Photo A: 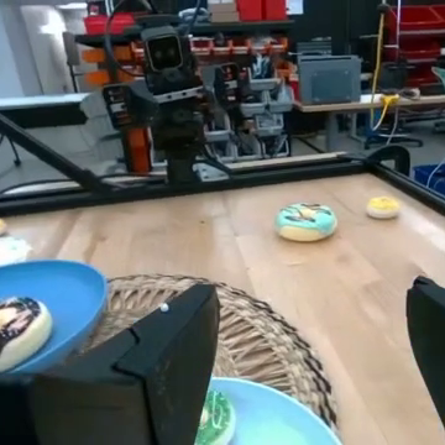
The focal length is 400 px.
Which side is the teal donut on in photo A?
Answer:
right
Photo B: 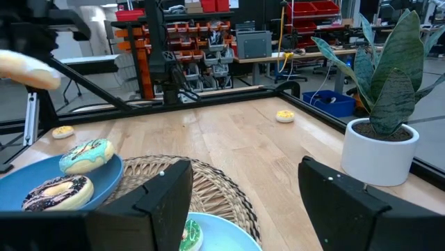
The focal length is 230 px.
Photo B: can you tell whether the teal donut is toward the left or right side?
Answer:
left
